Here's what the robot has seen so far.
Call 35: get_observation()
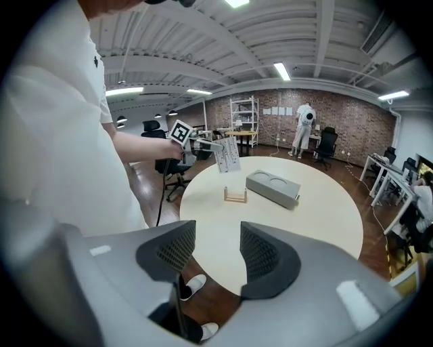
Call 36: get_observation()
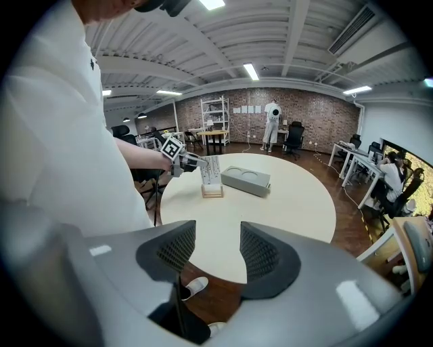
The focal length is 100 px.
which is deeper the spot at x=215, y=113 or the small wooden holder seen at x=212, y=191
The spot at x=215, y=113.
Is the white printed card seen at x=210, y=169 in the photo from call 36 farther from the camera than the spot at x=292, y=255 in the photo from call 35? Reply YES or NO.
YES.
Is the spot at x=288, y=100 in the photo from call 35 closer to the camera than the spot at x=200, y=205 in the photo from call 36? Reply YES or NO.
NO.
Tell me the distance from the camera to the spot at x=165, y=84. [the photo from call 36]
311 cm.
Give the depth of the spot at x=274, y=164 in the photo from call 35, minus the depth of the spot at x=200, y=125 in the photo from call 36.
-386 cm.
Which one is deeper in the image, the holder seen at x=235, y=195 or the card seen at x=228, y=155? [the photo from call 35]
The holder.
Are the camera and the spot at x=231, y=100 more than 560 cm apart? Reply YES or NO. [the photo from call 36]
NO.
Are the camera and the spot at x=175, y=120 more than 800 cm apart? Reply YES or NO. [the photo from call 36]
NO.
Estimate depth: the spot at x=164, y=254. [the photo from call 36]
6 cm.
